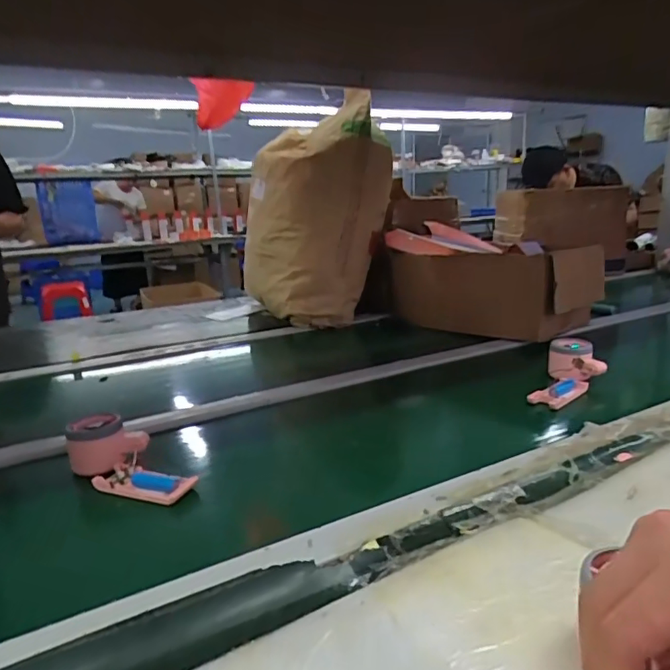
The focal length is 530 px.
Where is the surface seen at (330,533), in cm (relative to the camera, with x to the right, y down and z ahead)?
(-0.4, 16.5, 44.2)

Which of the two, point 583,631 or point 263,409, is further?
point 263,409

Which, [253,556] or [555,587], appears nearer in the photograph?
[555,587]

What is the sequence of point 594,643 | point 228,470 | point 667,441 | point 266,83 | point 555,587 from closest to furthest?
point 594,643 → point 555,587 → point 667,441 → point 228,470 → point 266,83

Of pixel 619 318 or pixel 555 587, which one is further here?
pixel 619 318

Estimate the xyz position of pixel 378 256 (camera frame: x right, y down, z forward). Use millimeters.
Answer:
(100, -180, 1223)

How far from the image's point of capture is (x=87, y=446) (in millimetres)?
568

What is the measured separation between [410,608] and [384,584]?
31mm

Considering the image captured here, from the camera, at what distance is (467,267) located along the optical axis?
110.5 centimetres

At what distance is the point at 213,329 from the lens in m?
1.242

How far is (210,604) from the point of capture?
0.352 meters

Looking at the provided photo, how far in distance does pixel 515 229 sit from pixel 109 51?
1.274 meters

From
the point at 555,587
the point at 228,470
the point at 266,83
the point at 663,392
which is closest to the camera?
the point at 555,587

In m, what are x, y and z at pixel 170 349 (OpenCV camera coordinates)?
(-0.324, 0.029, 1.046)

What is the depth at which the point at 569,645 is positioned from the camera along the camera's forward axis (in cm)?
31.4

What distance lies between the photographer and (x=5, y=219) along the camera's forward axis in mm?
1670

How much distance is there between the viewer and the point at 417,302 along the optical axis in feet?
4.057

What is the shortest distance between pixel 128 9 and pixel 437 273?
77.4 centimetres

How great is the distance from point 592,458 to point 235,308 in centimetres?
100.9

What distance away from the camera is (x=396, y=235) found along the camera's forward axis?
1135 mm

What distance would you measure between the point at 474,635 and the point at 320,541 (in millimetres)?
147

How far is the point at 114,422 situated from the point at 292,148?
0.767m

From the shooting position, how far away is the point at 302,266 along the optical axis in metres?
1.114
